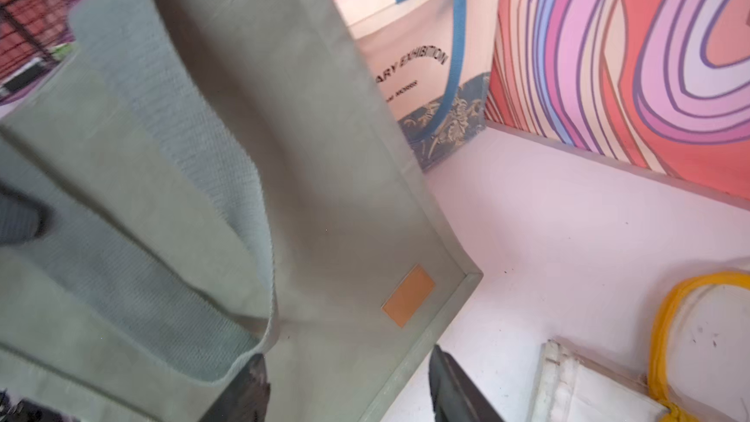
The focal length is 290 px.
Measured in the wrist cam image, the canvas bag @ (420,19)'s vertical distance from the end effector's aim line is 4.5 inches up.
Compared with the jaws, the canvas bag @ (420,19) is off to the right.
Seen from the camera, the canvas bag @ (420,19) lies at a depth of 12.5 inches.
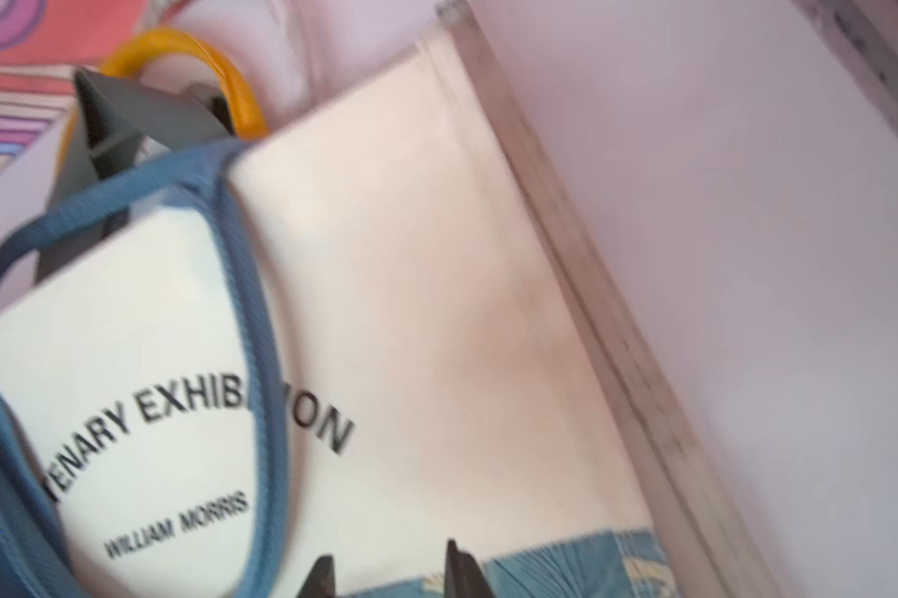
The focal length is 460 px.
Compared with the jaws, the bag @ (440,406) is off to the right.
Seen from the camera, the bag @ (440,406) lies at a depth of 6.2 inches.
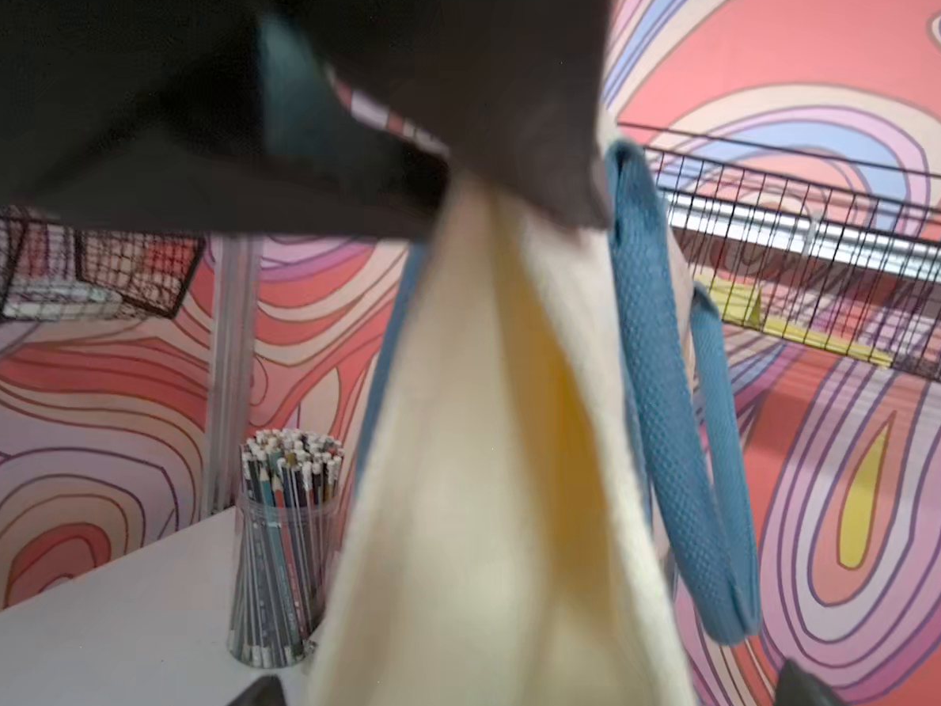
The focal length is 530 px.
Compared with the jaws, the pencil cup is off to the left.
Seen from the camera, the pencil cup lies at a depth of 18.1 inches.
